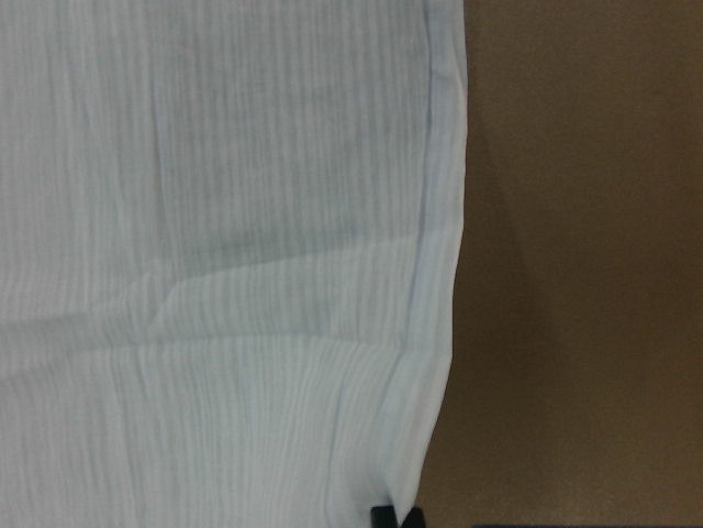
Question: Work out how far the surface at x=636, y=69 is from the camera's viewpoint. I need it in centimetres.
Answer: Estimated at 19.6 centimetres.

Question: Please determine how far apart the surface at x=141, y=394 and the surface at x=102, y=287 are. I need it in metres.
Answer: About 0.050 metres apart.

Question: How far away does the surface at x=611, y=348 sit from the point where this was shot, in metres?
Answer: It's about 0.202 metres away.

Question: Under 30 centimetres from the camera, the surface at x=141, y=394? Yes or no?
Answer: Yes

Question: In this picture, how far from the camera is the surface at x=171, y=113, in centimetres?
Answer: Roughly 21.8 centimetres.

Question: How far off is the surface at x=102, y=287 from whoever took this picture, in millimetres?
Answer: I'd estimate 225 millimetres.

